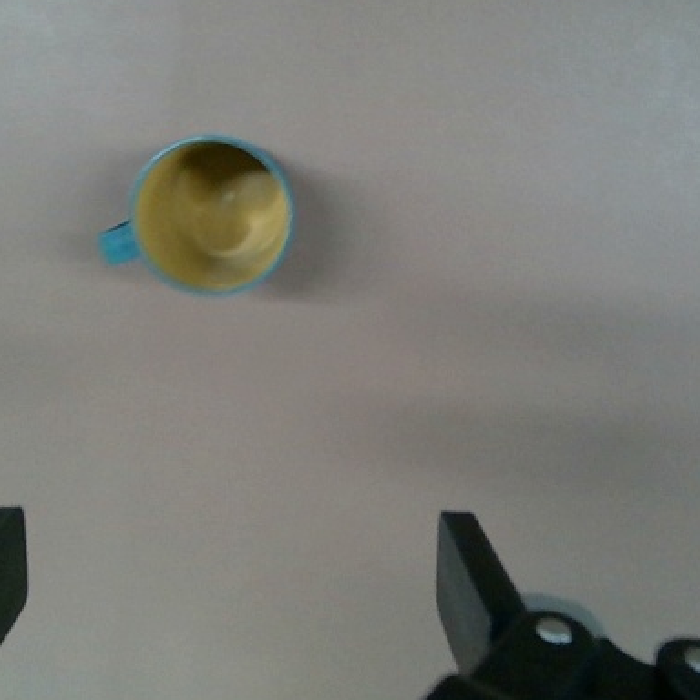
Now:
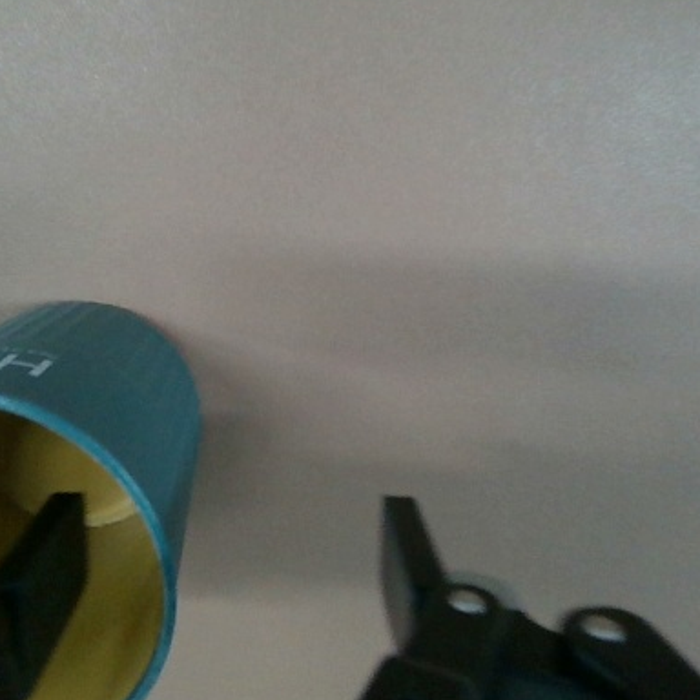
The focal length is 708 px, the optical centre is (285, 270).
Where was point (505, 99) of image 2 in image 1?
[444, 35]
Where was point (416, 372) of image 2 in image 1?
[400, 176]
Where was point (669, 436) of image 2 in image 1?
[533, 212]
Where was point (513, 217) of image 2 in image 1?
[448, 95]
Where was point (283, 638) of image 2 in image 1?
[331, 320]
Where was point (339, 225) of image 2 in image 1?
[361, 100]
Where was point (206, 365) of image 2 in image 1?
[294, 172]
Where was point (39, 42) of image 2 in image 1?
[215, 10]
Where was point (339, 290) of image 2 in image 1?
[361, 133]
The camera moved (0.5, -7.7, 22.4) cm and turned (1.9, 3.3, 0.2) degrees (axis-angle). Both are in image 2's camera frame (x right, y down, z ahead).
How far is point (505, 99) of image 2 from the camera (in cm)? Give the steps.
In image 1: (444, 35)
Lens distortion: small
Without the rotation = (444, 35) rotated by (-1.9, -3.3, -0.2) degrees = (400, 63)
Shift in x = 400 - 505 = -105 px
Pixels from centre = 400 - 285 = 115 px
Depth = (focal length · move right - pixels from centre · move ahead) / shift = (708 · 0.5 - 115 · 22.4) / (-105) = (354 - 2576) / (-105) = -2222 / (-105) = 21.2 cm
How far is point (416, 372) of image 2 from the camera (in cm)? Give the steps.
In image 1: (400, 176)
Lens distortion: small
Without the rotation = (400, 176) rotated by (-1.9, -3.3, -0.2) degrees = (358, 200)
Shift in y = 200 - 372 = -172 px
Pixels from centre = 200 - 270 = -70 px
Depth = (focal length · move down - pixels from centre · move ahead) / shift = (708 · (-7.7) - (-70) · 22.4) / (-172) = (-5451.6 - (-1568)) / (-172) = -3883.6 / (-172) = 22.6 cm
